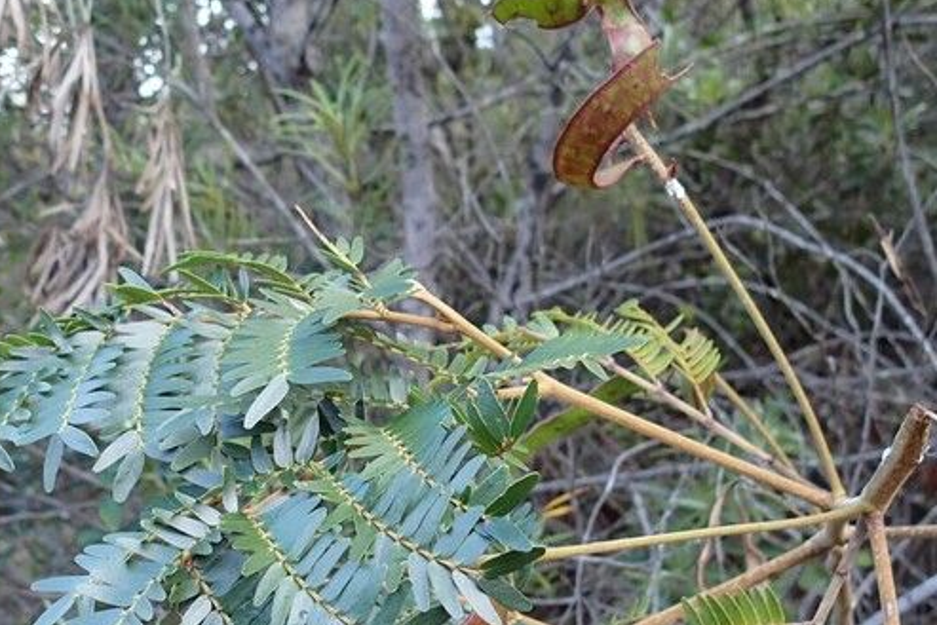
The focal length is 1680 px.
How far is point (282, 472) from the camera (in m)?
0.62
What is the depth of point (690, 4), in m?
1.60
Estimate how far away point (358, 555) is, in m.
0.58
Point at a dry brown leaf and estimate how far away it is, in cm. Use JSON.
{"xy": [164, 192], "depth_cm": 120.9}
